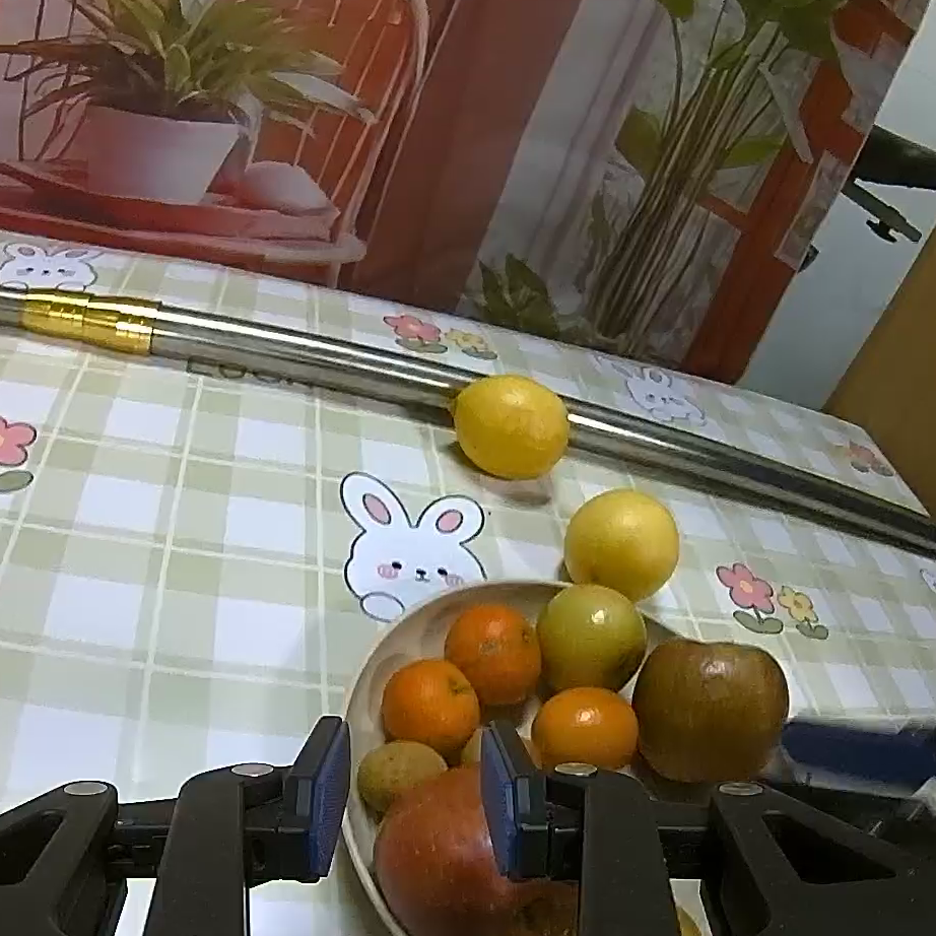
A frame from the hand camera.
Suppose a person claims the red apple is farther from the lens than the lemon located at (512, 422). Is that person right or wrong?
wrong

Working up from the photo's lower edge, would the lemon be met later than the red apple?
yes

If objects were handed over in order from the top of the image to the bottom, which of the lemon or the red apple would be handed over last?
the red apple

